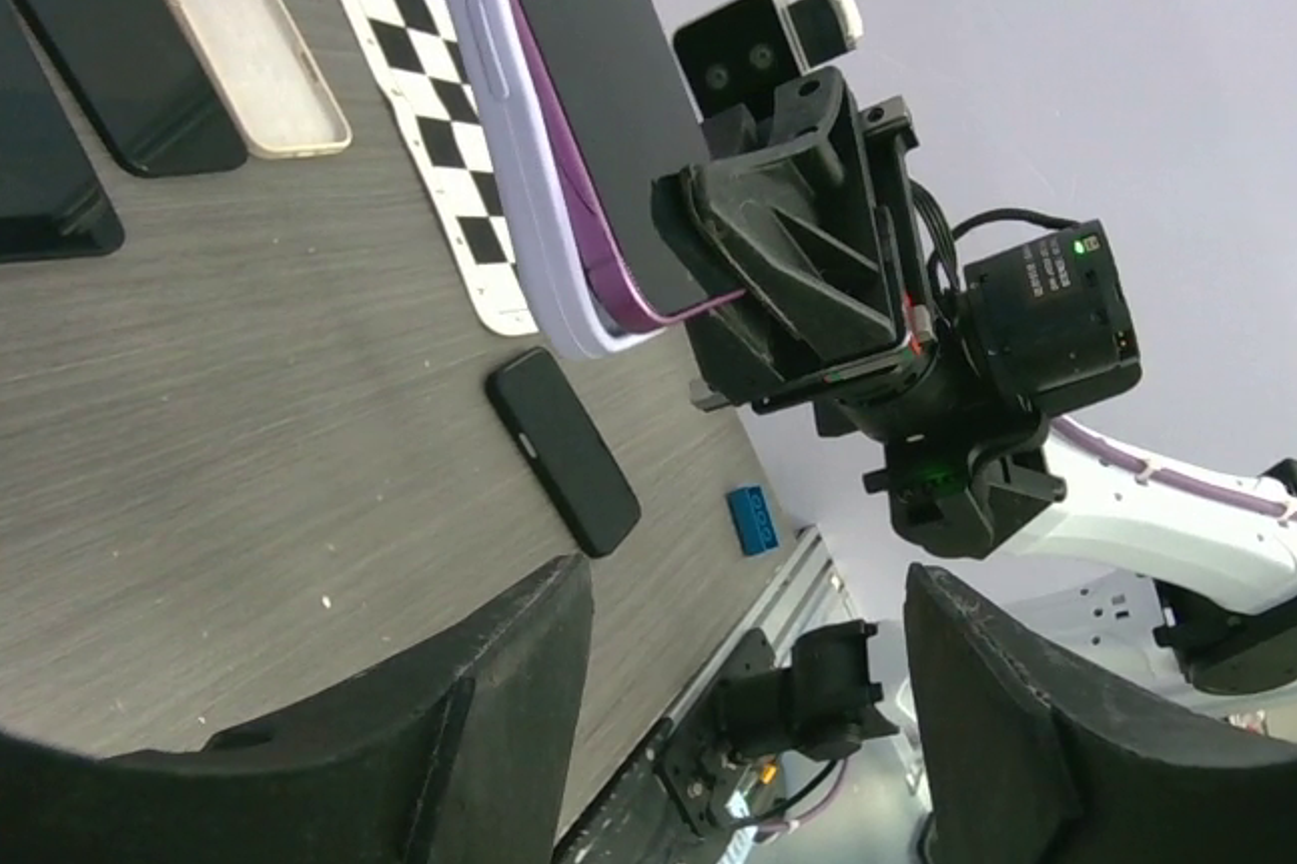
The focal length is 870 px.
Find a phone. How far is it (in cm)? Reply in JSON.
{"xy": [532, 393], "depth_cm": 60.8}
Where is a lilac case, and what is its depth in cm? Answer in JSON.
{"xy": [614, 287], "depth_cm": 16.3}
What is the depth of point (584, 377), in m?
0.686
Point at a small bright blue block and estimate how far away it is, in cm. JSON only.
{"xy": [750, 514], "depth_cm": 81.7}
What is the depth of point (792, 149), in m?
0.236
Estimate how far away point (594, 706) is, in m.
0.575
